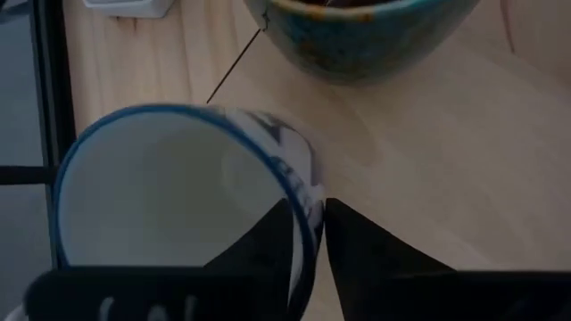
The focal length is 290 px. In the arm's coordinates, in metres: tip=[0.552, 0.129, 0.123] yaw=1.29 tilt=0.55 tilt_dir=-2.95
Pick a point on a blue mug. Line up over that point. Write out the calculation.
Blue mug: at (351, 45)
Spot straight below the gripper: (314, 213)
Gap right in the image ≈ 0.016 m
Gap up in the image ≈ 0.052 m
Image right, in the arm's axes = (cos(yaw), sin(yaw)) = (cos(1.29), sin(1.29)) = (0.277, 0.961)
Image up, in the arm's axes = (-sin(yaw), cos(yaw)) = (-0.961, 0.277)
Move = gap right × image right + gap up × image up = 0.016 × (0.277, 0.961) + 0.052 × (-0.961, 0.277) = (-0.046, 0.030) m
Goal = tip + move = (0.552, 0.129) + (-0.046, 0.030) = (0.506, 0.159) m
Distance to move = √((-0.046)² + 0.030²) = 0.055 m
Lined up already (within 0.02 m)? 0.055 ≥ 0.02, so no
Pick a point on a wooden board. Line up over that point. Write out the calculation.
Wooden board: at (145, 61)
Spot straight below the gripper: (314, 213)
Gap right in the image ≈ -0.174 m
Gap up in the image ≈ 0.133 m
Image right, in the arm's axes = (cos(yaw), sin(yaw)) = (cos(1.29), sin(1.29)) = (0.277, 0.961)
Image up, in the arm's axes = (-sin(yaw), cos(yaw)) = (-0.961, 0.277)
Move = gap right × image right + gap up × image up = -0.174 × (0.277, 0.961) + 0.133 × (-0.961, 0.277) = (-0.176, -0.130) m
Goal = tip + move = (0.552, 0.129) + (-0.176, -0.130) = (0.376, -0.001) m
Distance to move = √((-0.176)² + (-0.130)²) = 0.219 m
Lined up already (within 0.02 m)? 0.219 ≥ 0.02, so no
